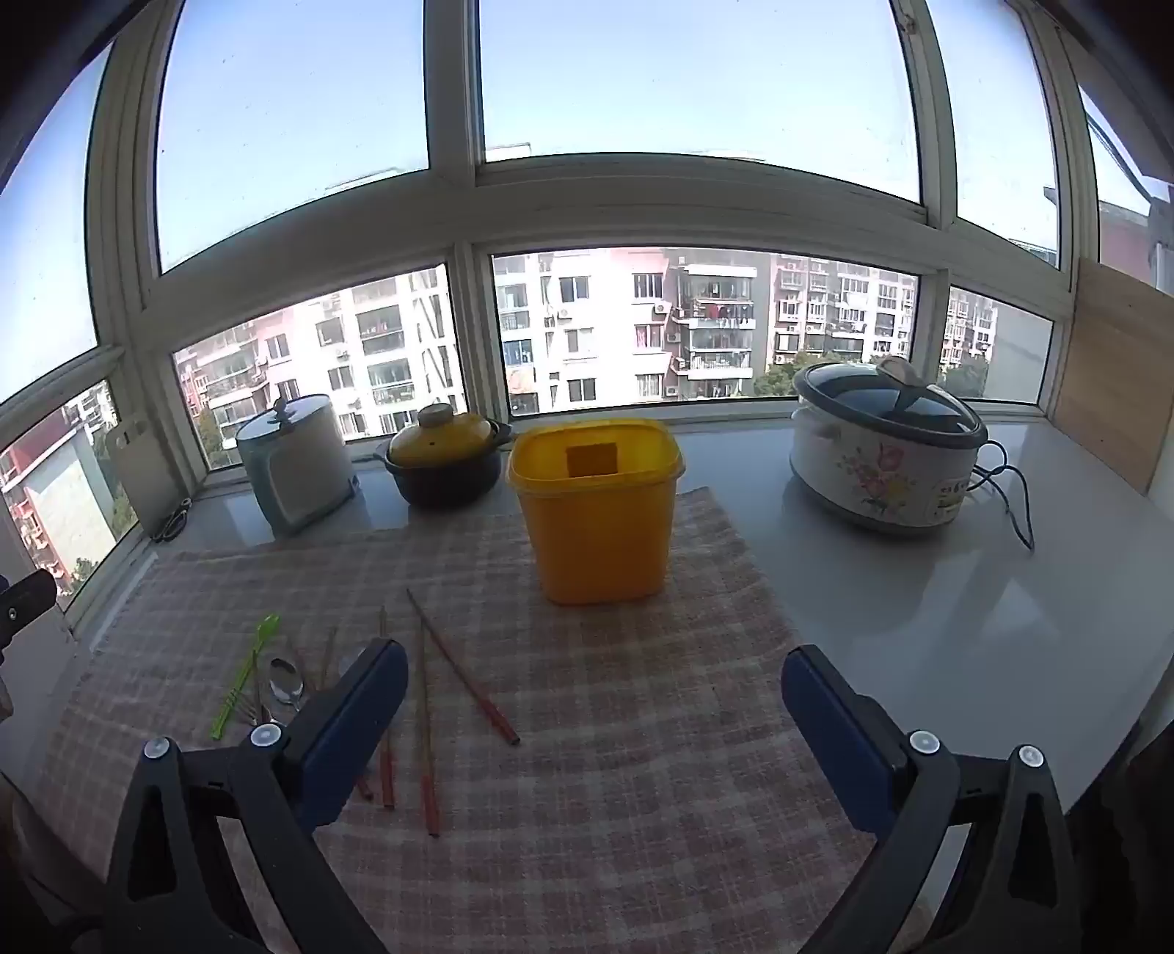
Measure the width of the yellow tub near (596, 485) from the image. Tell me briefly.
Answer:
I'd estimate 4.8 inches.
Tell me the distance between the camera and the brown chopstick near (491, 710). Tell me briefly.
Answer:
Approximately 12.7 inches.
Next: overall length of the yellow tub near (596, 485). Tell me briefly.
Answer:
Around 6.7 inches, longest side.
